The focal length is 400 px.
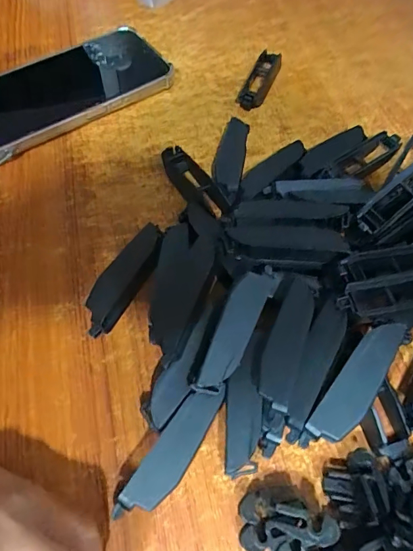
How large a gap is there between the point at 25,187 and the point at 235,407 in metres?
0.20

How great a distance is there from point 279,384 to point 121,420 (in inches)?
3.25

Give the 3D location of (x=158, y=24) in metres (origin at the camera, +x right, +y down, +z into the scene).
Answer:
(-0.047, -0.243, 0.373)

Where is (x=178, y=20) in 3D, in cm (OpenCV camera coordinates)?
(-2.7, -25.0, 37.6)

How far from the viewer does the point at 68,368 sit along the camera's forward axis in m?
0.22

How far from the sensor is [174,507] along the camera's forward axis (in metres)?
0.19

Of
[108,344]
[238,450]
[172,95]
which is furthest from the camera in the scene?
[172,95]

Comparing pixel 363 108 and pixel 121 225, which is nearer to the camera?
pixel 121 225

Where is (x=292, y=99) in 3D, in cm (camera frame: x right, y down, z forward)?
(7.3, -14.8, 32.9)

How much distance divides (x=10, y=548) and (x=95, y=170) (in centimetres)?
22.1

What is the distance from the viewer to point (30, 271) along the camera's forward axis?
0.806 ft

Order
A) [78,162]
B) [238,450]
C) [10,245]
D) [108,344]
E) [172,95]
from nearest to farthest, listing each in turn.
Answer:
[238,450], [108,344], [10,245], [78,162], [172,95]

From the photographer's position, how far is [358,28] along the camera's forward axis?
0.38m

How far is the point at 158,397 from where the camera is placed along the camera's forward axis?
197 mm

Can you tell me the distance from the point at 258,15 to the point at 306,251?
0.30 meters

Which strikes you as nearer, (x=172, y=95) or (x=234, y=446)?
(x=234, y=446)

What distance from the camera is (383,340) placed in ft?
0.64

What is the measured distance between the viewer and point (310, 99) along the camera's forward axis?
328 mm

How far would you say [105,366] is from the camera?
0.721 feet

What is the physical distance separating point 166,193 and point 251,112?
4.19 inches

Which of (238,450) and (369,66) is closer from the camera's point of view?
(238,450)

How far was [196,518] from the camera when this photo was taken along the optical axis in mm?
190

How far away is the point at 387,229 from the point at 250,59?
8.64 inches
